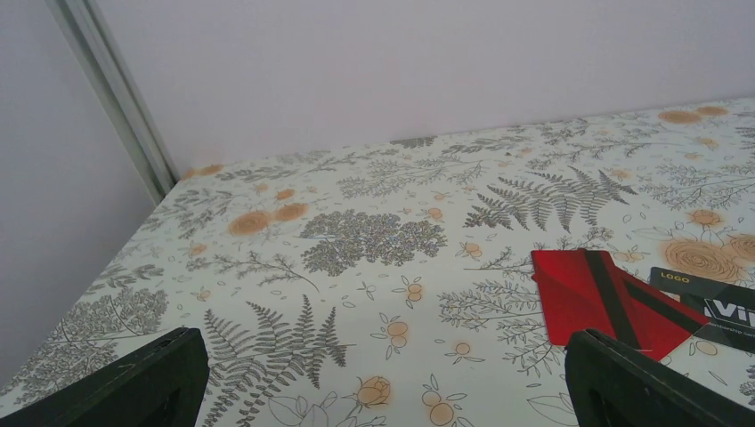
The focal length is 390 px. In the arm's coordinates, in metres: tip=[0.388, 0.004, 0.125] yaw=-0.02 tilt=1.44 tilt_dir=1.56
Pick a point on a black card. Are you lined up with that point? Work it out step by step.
Black card: at (722, 300)
Going straight down, the gripper lands: below the picture
Error right in the picture ≈ 0.192 m
Error up in the picture ≈ 0.108 m
Picture right, in the arm's axes = (cos(yaw), sin(yaw)) = (cos(-0.02), sin(-0.02)) = (1.000, -0.020)
Picture up, in the arm's axes = (-sin(yaw), cos(yaw)) = (0.020, 1.000)
Move = error right * picture right + error up * picture up = 0.192 * (1.000, -0.020) + 0.108 * (0.020, 1.000) = (0.194, 0.104) m
Target = tip + move = (0.388, 0.004) + (0.194, 0.104) = (0.582, 0.108) m
Distance to move = sqrt(0.194^2 + 0.104^2) = 0.220 m
Lined up (within 0.02 m)? 0.220 >= 0.02, so no
